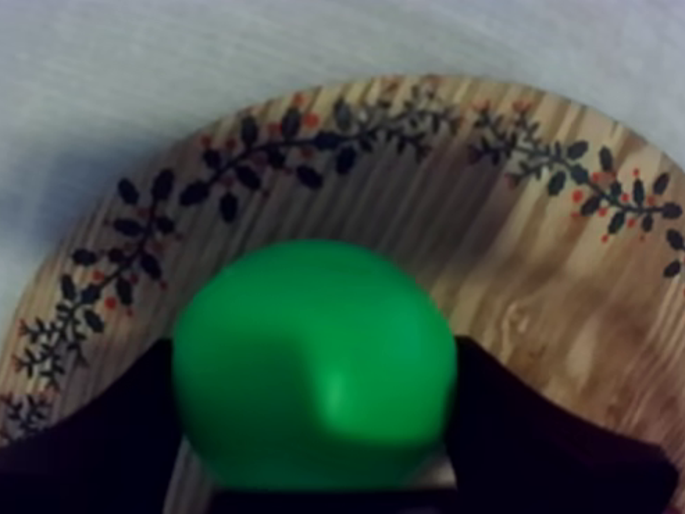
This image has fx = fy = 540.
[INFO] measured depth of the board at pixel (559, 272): 6.6 in
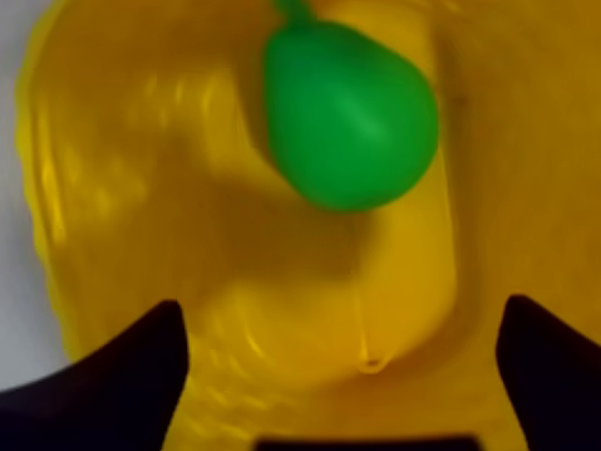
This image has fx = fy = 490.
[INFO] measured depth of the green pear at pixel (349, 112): 6.0 in
